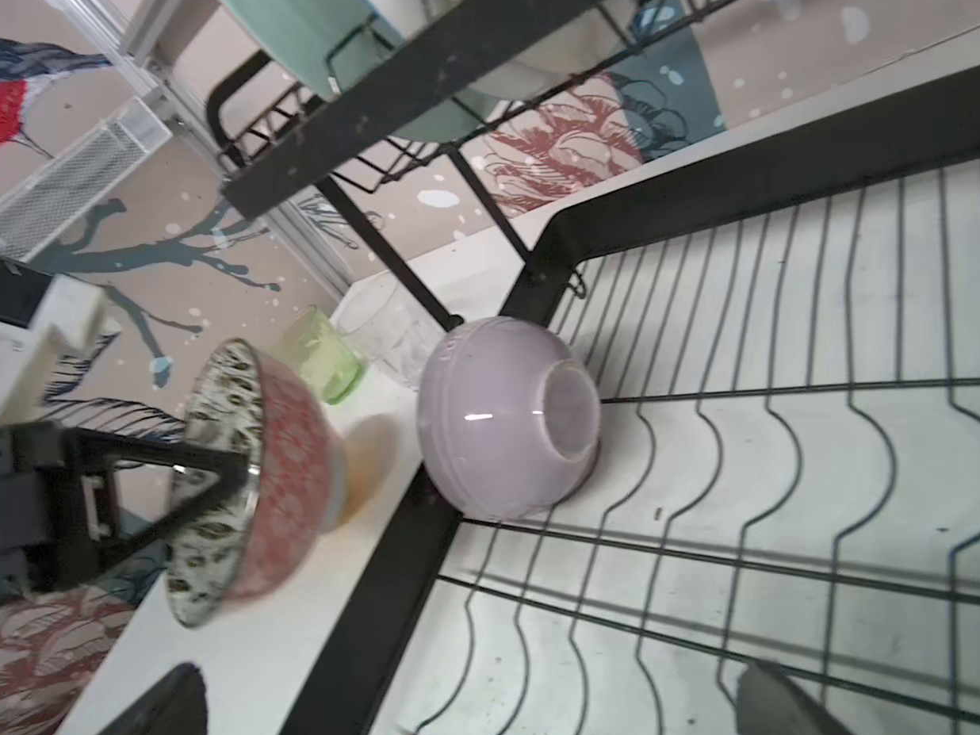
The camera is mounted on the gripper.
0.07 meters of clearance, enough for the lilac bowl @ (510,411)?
nope
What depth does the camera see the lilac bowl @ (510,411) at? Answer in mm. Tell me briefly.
Seen from the camera, the lilac bowl @ (510,411) lies at a depth of 268 millimeters.
